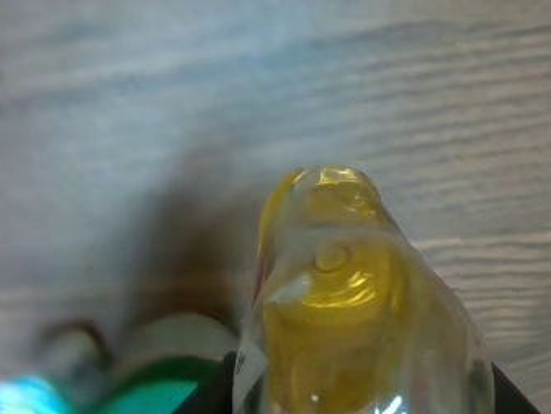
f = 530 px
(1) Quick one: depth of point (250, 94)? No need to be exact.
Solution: 273 mm
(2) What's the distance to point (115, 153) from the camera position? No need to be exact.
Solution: 269 mm
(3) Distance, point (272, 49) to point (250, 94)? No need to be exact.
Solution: 25 mm
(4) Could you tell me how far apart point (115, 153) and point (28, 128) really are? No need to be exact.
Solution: 39 mm
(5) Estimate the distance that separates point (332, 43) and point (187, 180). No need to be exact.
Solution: 102 mm
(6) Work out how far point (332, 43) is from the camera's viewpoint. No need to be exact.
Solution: 274 mm
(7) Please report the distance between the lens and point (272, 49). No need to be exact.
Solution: 271 mm
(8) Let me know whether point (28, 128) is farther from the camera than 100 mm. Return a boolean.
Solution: True
